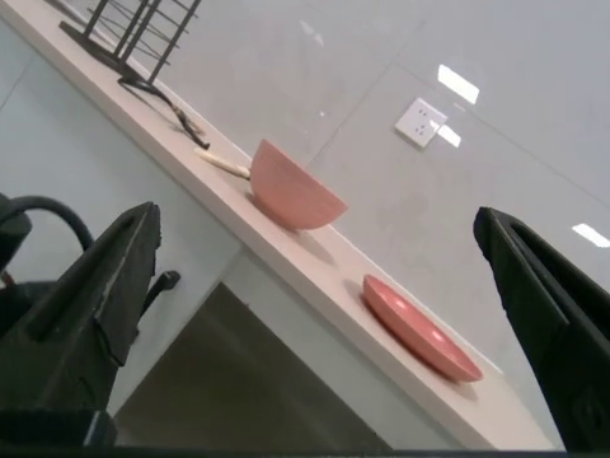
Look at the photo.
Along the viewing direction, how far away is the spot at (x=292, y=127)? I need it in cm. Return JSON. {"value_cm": 102.3}
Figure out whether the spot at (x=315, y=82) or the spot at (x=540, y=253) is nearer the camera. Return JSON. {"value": "spot at (x=540, y=253)"}
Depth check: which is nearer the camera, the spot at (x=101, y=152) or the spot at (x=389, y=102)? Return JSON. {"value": "spot at (x=101, y=152)"}
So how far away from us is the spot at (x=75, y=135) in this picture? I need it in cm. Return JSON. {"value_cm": 48.9}
